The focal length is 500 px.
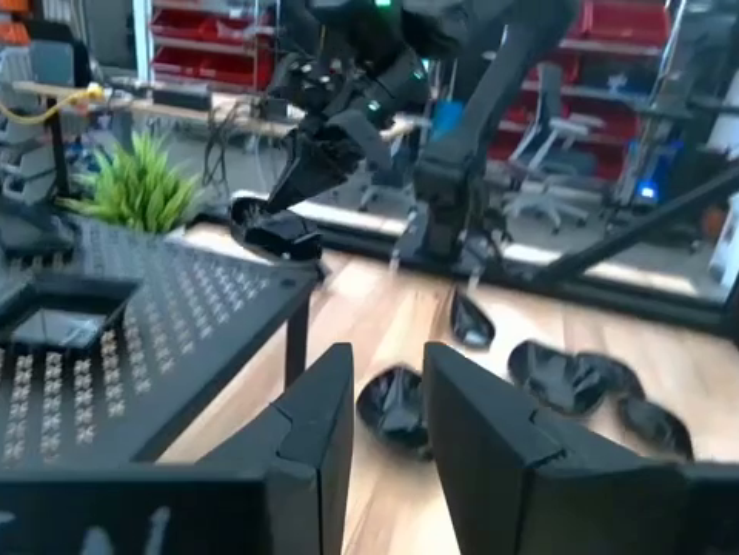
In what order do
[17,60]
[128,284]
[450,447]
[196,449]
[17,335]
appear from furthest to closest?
[17,60]
[196,449]
[128,284]
[17,335]
[450,447]

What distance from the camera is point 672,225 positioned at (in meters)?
0.589

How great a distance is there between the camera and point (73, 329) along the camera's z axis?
0.235 meters

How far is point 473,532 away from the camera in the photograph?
7.7 centimetres

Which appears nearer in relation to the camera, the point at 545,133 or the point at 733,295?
the point at 733,295

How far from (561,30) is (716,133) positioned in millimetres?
3827

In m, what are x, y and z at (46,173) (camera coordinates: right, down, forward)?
(-1.913, -0.616, 2.846)

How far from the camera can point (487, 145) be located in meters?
0.640

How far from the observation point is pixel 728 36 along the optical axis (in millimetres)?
3495

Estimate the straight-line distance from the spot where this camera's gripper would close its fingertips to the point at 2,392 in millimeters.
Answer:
174

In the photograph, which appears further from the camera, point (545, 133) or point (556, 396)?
point (545, 133)

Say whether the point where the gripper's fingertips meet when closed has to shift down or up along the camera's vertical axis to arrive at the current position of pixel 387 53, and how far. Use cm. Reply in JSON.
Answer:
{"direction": "up", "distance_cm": 22.1}

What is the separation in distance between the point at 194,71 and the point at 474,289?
15.657 ft

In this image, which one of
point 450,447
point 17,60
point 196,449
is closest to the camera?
point 450,447

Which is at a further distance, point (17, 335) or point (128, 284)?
point (128, 284)

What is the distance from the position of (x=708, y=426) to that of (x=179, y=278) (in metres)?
0.464

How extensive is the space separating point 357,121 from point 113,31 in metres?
5.192

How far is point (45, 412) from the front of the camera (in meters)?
0.184

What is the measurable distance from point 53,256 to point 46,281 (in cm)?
5.6

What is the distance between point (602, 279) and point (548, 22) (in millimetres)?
337

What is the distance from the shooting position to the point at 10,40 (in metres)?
2.337

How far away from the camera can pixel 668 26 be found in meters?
3.655

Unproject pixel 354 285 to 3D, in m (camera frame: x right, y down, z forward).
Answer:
(-0.019, 0.011, 0.619)

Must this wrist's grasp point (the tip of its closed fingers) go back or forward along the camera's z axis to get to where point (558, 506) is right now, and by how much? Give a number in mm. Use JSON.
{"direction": "back", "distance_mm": 58}

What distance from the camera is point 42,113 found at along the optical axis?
8.417ft

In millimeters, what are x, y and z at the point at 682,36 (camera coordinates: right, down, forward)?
(2187, -1686, 3575)

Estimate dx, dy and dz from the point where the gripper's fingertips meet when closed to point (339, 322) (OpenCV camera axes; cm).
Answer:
(-3.8, 2.9, 42.8)
